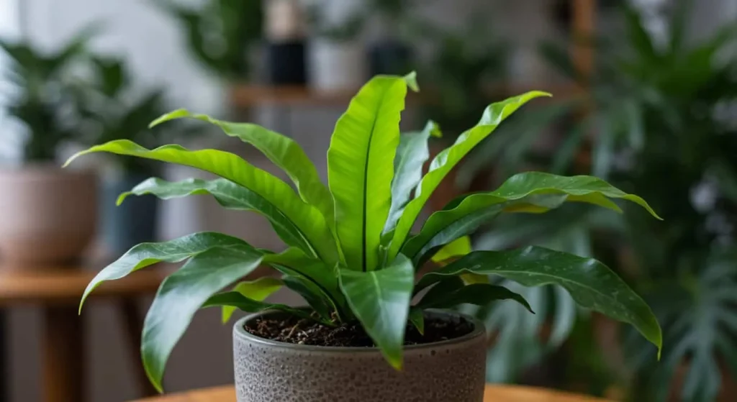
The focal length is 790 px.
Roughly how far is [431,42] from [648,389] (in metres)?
1.14

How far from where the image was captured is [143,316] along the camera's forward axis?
192 centimetres

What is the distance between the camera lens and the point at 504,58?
195 centimetres

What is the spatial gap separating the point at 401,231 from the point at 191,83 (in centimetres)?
155

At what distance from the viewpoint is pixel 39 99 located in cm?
143

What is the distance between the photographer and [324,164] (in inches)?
80.6

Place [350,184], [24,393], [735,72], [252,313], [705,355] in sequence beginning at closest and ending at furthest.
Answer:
[350,184]
[252,313]
[705,355]
[735,72]
[24,393]

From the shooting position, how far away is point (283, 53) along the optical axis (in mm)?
1794

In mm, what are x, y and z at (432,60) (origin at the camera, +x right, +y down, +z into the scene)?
(159, -350, 1976)

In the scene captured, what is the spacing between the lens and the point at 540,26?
2303 mm

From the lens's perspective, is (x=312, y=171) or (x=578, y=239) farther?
(x=578, y=239)

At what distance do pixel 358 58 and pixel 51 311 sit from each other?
920 millimetres

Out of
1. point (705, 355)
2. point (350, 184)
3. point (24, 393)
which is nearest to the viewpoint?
point (350, 184)

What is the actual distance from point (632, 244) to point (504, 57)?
2.45 ft

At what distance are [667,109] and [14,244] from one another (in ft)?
3.69

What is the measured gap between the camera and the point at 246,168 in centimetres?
56

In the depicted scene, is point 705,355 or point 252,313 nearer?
point 252,313

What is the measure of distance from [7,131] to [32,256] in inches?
25.2

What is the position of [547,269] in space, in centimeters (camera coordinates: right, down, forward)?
(13, 5, 56)

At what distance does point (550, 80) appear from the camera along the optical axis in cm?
225

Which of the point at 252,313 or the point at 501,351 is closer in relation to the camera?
the point at 252,313

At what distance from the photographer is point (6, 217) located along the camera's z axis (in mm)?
1352

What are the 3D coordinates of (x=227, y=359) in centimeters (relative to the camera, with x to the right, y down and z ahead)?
(-37, 41, 207)
